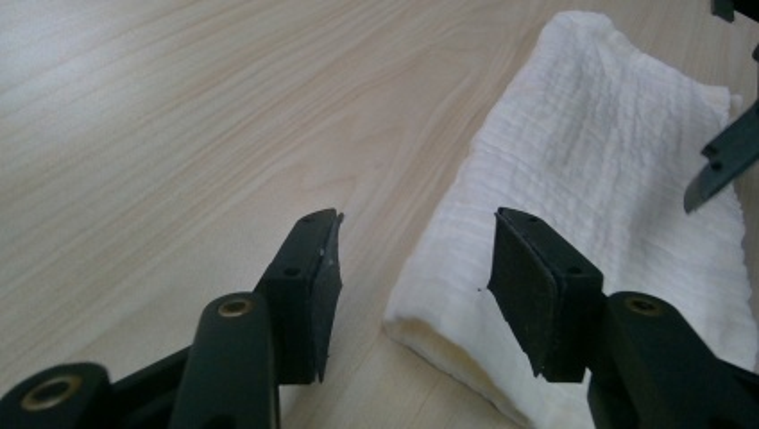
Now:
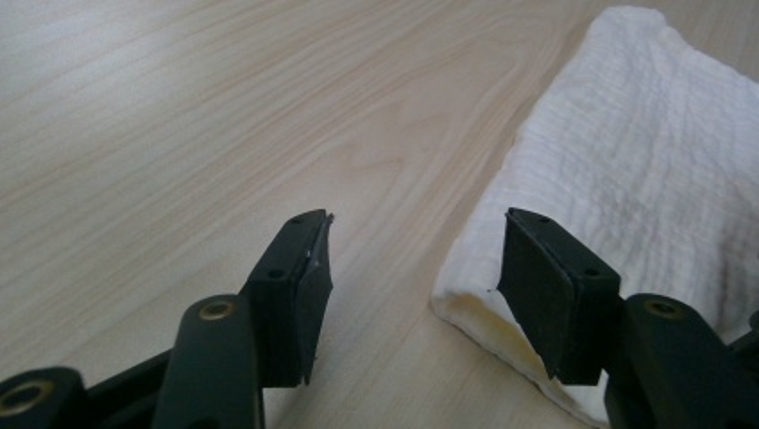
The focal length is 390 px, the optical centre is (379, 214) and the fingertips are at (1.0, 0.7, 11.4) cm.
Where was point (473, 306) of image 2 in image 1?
[424, 328]
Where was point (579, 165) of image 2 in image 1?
[531, 175]
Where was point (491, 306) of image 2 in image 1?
[443, 328]
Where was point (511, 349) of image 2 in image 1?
[465, 368]
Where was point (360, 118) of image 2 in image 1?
[311, 136]
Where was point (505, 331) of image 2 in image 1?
[459, 352]
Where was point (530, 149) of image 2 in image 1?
[483, 161]
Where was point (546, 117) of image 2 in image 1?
[499, 126]
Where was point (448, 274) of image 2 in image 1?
[398, 296]
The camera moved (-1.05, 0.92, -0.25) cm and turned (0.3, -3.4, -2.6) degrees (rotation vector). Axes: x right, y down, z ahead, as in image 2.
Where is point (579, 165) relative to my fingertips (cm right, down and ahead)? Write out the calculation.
Match in image 1: (531, 175)
Lens distortion: small
With the camera's turn undone = (531, 175) rotated by (-0.3, 3.4, 2.6) degrees = (560, 184)
Parallax in x = 560 - 579 = -19 px
Pixels from centre = 560 - 379 = 181 px
Depth = (focal length * move right - pixels from centre * move ahead) / parallax = (390 * (-1.05) - 181 * (-0.25)) / (-19) = (-409.5 - (-45.25)) / (-19) = -364.25 / (-19) = 19.2 cm
Right of the camera = (x - centre x) * depth / focal length = (579 - 379) * 19.2 / 390 = 9.8 cm
Down from the camera = (y - centre y) * depth / focal length = (165 - 214) * 19.2 / 390 = -2.4 cm
From the fingertips = (right, down, depth) - fingertips = (9.8, -2.4, 19.2) - (1.0, 0.7, 11.4) = (8.8, -3.1, 7.8) cm
Between the fingers? no
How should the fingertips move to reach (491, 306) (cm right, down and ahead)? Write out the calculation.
Match in image 1: (443, 328)
Lens distortion: small
With the camera's turn undone = (443, 328) rotated by (-0.3, 3.4, 2.6) degrees = (462, 335)
Parallax in x = 462 - 491 = -29 px
Pixels from centre = 462 - 379 = 83 px
Depth = (focal length * move right - pixels from centre * move ahead) / parallax = (390 * (-1.05) - 83 * (-0.25)) / (-29) = (-409.5 - (-20.75)) / (-29) = -388.75 / (-29) = 13.4 cm
Right of the camera = (x - centre x) * depth / focal length = (491 - 379) * 13.4 / 390 = 3.8 cm
Down from the camera = (y - centre y) * depth / focal length = (306 - 214) * 13.4 / 390 = 3.2 cm
From the fingertips = (right, down, depth) - fingertips = (3.8, 3.2, 13.4) - (1.0, 0.7, 11.4) = (2.8, 2.5, 2.0) cm
Between the fingers? no
